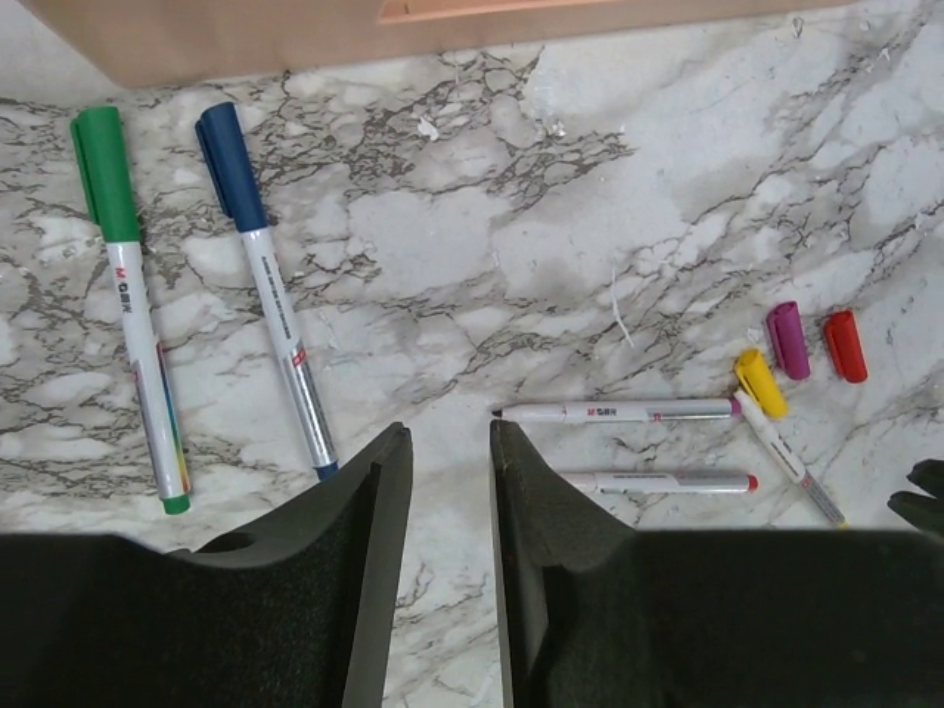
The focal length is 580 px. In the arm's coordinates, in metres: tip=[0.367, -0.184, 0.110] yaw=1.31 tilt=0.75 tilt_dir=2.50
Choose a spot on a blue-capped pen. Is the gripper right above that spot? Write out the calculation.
Blue-capped pen: pixel (217, 126)
Spot straight below the gripper: (384, 366)
Error right in the image ~ -0.055 m
Error up in the image ~ 0.088 m
Image right, in the arm's axes = (cos(yaw), sin(yaw)) = (cos(1.31), sin(1.31)) = (0.258, 0.966)
Image up, in the arm's axes = (-sin(yaw), cos(yaw)) = (-0.966, 0.258)
Move = error right * image right + error up * image up = -0.055 * (0.258, 0.966) + 0.088 * (-0.966, 0.258) = (-0.099, -0.030) m
New position = tip + move = (0.367, -0.184) + (-0.099, -0.030) = (0.268, -0.214) m
Distance to move = sqrt((-0.099)**2 + (-0.030)**2) = 0.103 m
Lined up (within 0.02 m)? 0.103 >= 0.02, so no
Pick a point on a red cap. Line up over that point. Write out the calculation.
Red cap: pixel (841, 328)
Spot straight below the gripper: (384, 366)
Error right in the image ~ 0.239 m
Error up in the image ~ 0.006 m
Image right, in the arm's axes = (cos(yaw), sin(yaw)) = (cos(1.31), sin(1.31)) = (0.258, 0.966)
Image up, in the arm's axes = (-sin(yaw), cos(yaw)) = (-0.966, 0.258)
Move = error right * image right + error up * image up = 0.239 * (0.258, 0.966) + 0.006 * (-0.966, 0.258) = (0.056, 0.232) m
New position = tip + move = (0.367, -0.184) + (0.056, 0.232) = (0.423, 0.048) m
Distance to move = sqrt(0.056**2 + 0.232**2) = 0.239 m
Lined up to begin with (within 0.02 m)? 0.239 >= 0.02, so no
